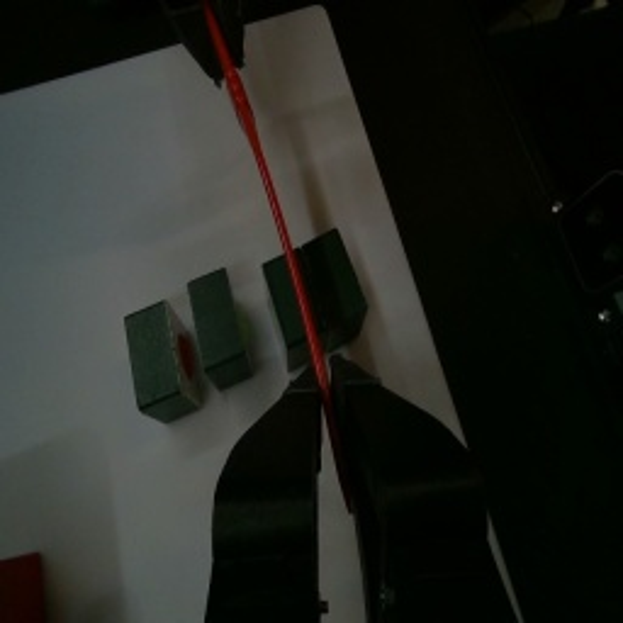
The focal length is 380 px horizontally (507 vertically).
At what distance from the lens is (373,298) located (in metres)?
0.218

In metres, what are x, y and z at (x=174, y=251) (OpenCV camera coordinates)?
(-0.085, -0.028, 0.230)

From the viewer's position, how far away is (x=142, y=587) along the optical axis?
0.179 meters

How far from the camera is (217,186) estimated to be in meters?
0.243

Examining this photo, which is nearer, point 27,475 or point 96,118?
point 27,475

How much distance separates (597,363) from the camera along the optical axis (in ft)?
0.675

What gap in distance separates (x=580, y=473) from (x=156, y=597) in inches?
8.50

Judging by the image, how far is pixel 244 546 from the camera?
69 millimetres

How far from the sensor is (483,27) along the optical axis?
0.279m

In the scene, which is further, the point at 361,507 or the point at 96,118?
the point at 96,118

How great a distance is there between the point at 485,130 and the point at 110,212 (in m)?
0.251

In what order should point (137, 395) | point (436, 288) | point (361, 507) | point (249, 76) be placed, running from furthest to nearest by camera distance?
point (249, 76) → point (436, 288) → point (137, 395) → point (361, 507)

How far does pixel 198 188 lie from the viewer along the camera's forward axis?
24.3 cm

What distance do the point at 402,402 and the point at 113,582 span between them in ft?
0.542

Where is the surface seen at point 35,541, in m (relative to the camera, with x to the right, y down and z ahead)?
(-0.139, 0.085, 0.185)

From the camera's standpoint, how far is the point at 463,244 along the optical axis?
0.229 meters

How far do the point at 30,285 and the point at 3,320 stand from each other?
2.0cm

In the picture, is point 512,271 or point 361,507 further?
point 512,271

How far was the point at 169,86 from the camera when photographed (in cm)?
26.9

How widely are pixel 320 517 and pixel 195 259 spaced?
0.434ft

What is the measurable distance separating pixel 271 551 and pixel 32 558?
0.179 metres

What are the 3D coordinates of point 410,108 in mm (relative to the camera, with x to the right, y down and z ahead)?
(67, -107, 260)

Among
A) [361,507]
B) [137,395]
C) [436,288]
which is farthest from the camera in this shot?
[436,288]
